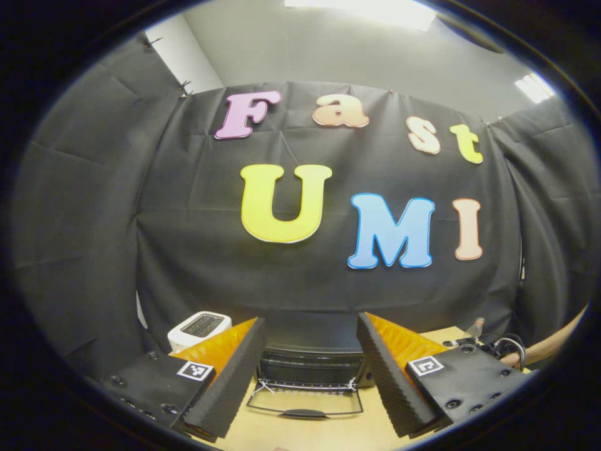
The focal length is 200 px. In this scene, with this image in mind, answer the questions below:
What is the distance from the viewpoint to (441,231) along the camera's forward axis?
686 millimetres

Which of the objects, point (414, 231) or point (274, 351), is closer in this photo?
point (274, 351)

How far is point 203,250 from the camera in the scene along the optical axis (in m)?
0.719

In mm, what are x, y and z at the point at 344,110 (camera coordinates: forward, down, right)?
(761, -599, 195)

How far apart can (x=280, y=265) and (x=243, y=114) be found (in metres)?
0.809

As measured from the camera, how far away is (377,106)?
0.753 meters

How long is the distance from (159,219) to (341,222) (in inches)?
30.03

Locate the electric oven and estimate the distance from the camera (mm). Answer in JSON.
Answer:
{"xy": [310, 366], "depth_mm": 435}

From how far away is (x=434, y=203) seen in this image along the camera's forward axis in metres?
0.699

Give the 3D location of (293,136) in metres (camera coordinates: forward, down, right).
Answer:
(0.774, -0.427, -0.030)

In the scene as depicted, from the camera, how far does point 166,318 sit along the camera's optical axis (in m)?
0.690

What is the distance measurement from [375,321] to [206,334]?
494 mm

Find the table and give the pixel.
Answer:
(273, 432)

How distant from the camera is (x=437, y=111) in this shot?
71.6 centimetres

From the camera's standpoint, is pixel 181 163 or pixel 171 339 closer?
pixel 171 339

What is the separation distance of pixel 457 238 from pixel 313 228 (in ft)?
2.092

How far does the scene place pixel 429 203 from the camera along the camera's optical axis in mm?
699

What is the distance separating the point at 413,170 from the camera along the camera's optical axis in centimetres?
71.6

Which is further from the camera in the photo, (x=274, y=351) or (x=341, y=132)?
(x=341, y=132)
